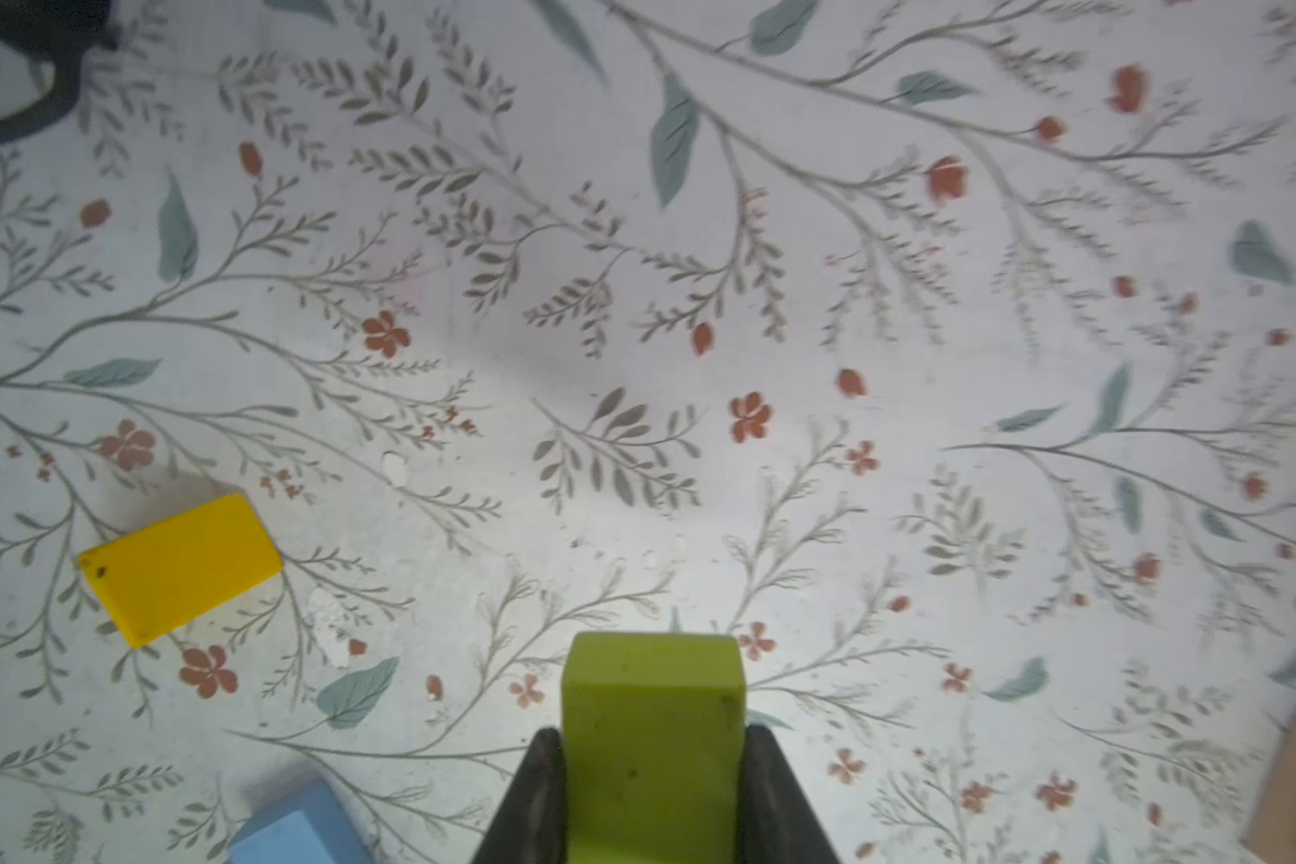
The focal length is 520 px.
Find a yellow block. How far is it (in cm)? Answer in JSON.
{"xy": [166, 573], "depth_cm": 15.9}
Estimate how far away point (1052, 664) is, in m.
0.211
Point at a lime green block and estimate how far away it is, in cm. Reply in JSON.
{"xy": [651, 689], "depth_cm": 8.2}
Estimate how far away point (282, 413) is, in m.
0.176
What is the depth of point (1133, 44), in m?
0.187
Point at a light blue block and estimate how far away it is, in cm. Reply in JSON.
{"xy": [300, 858], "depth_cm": 17.7}
